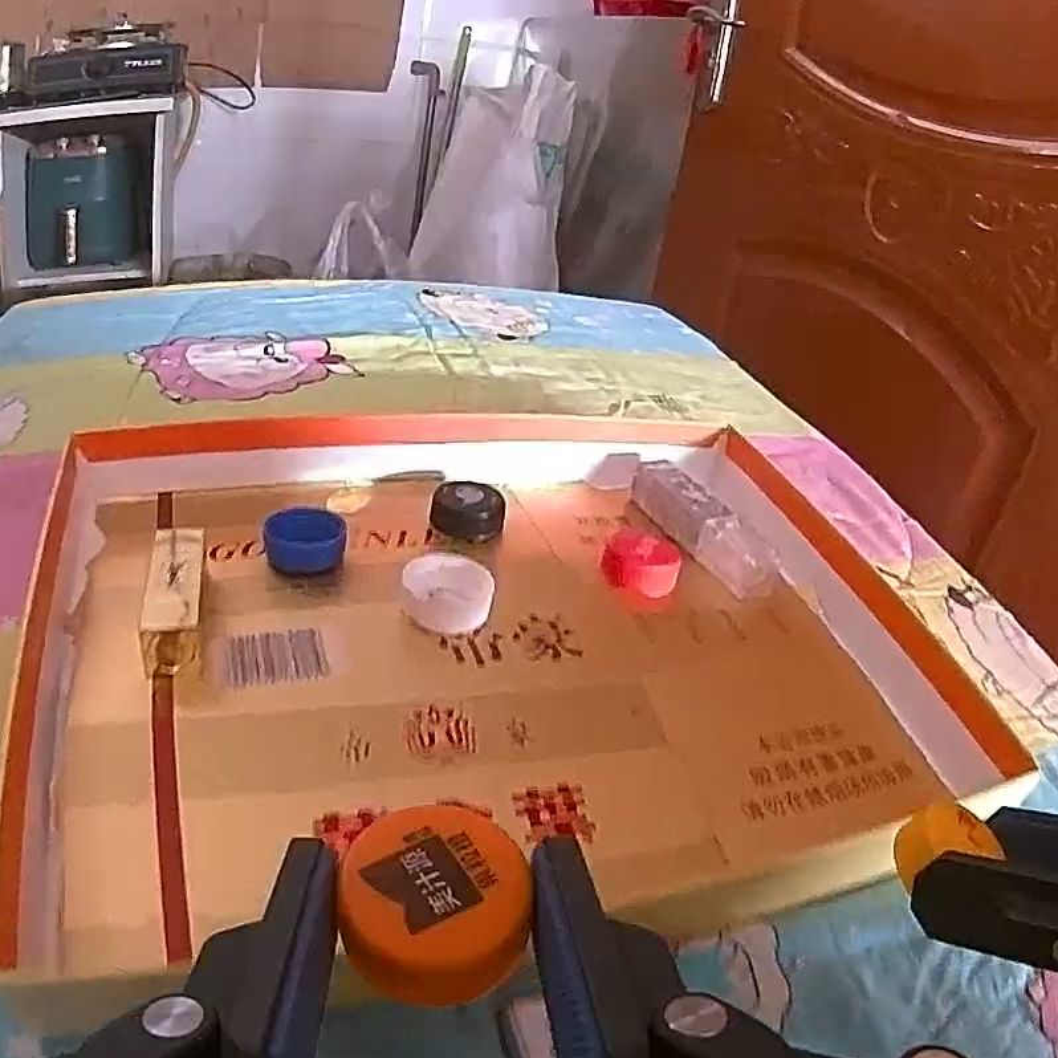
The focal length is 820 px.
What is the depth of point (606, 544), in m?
0.307
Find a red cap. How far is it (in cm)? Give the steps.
Location: (641, 561)
Opposite edges: (604, 546), (678, 583)
Span in the image = √((678 − 604)² + (583 − 546)²) = 83 px
Actual span ≈ 3.1 cm
Distance from the camera = focal length × actual span ÷ span in the image = 820 × 3.1 ÷ 83 = 30.6 cm
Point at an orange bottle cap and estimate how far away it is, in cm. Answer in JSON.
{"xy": [432, 903], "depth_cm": 11.3}
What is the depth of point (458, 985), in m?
0.109
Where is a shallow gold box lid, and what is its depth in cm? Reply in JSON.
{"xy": [23, 731], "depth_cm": 18.9}
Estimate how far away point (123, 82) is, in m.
1.142
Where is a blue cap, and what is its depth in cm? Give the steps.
Location: (302, 536)
Opposite edges: (261, 544), (348, 544)
Span in the image = 348 − 261 = 87 px
Actual span ≈ 3.0 cm
Distance from the camera = focal length × actual span ÷ span in the image = 820 × 3.0 ÷ 87 = 28.3 cm
